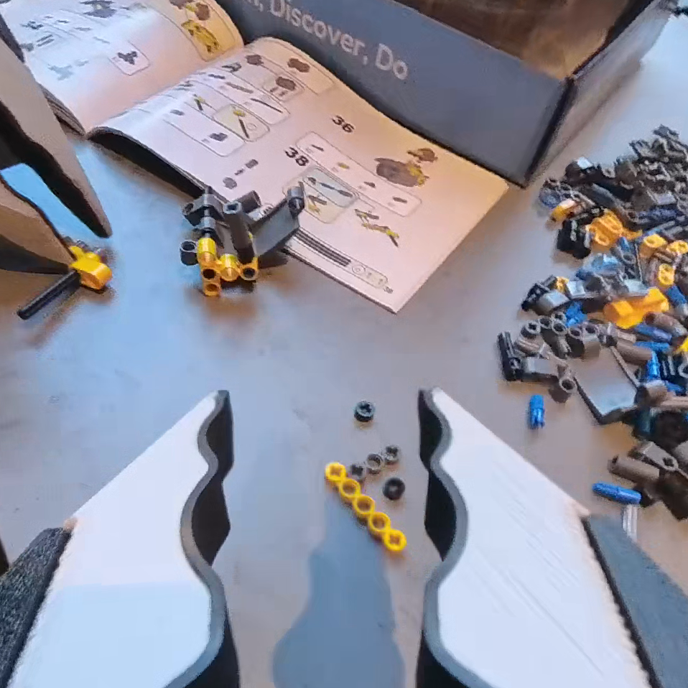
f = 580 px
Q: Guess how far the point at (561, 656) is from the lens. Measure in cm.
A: 7 cm.
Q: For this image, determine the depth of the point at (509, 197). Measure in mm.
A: 336 mm.
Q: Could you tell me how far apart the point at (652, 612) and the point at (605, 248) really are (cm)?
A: 27 cm.
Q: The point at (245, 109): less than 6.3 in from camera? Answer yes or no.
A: No.
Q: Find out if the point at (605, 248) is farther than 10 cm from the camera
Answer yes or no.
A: Yes.
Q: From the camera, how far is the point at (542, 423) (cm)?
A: 23 cm.
